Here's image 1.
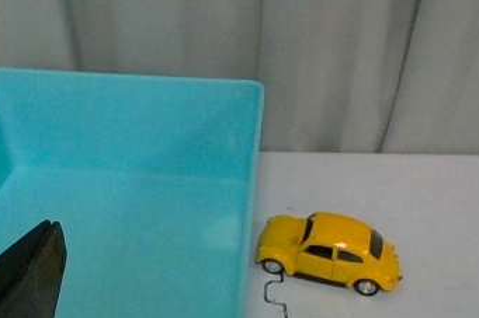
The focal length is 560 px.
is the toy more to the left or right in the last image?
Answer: Right.
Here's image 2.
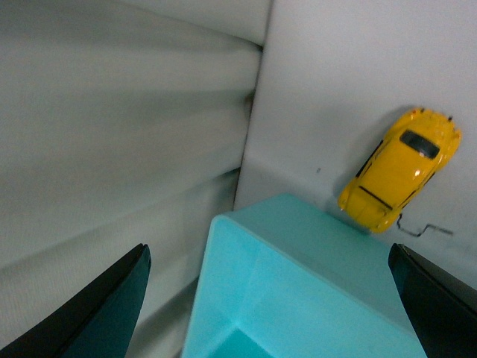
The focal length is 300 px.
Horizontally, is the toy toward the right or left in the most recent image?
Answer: Right.
